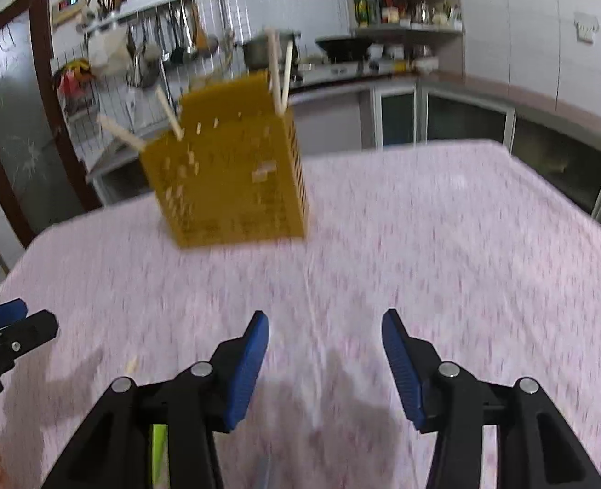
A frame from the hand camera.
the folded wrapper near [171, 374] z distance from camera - no folded wrapper in view
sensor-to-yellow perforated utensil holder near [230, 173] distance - 25cm
